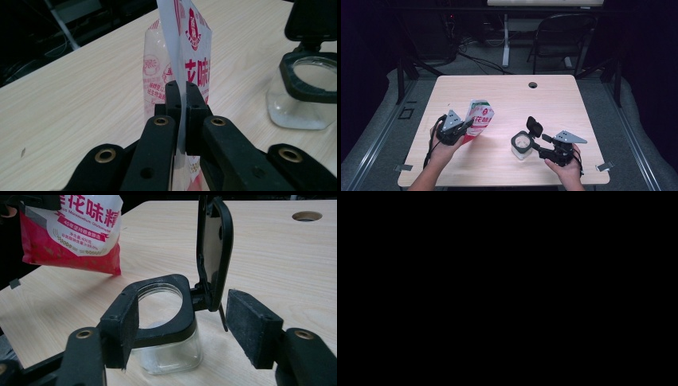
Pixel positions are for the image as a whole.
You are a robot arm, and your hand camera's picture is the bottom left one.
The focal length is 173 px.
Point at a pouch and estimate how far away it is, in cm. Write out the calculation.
Position in the image: (75, 231)
Edges: (21, 231), (119, 235)
Size in the image = √((119 - 21)² + (235 - 231)²) = 98 px
Real size ≈ 14.0 cm
Depth = focal length · real size / size in the image = 173 · 14.0 / 98 = 24.7 cm
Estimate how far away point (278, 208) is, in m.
0.406
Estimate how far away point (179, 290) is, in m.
0.166
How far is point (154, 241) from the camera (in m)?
0.427
